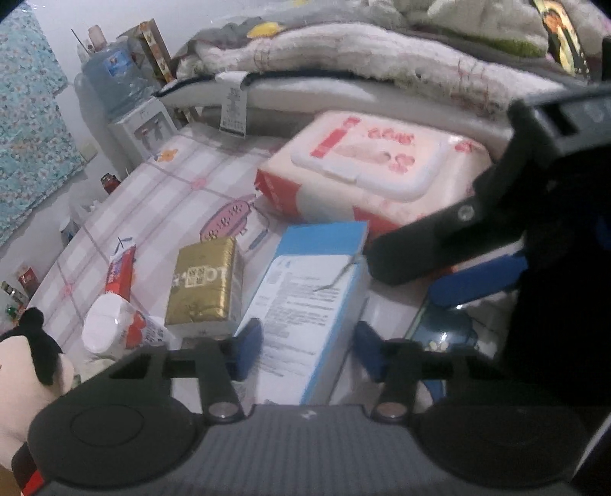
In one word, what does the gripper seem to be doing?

Grasping

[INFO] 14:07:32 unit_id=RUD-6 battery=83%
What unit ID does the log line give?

The unit ID is RUD-6.

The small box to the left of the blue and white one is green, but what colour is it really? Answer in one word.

Gold

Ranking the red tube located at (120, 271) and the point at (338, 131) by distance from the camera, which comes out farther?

red tube located at (120, 271)

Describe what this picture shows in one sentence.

A black gripper reaches over a checked cloth holding a blue and white box, a gold box, a pink pack of wipes and a few other small items, with folded blankets behind them.

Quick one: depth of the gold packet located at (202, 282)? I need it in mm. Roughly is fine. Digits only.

193

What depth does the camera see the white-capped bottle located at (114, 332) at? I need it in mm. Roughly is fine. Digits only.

149

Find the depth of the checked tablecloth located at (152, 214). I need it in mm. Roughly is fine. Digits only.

310

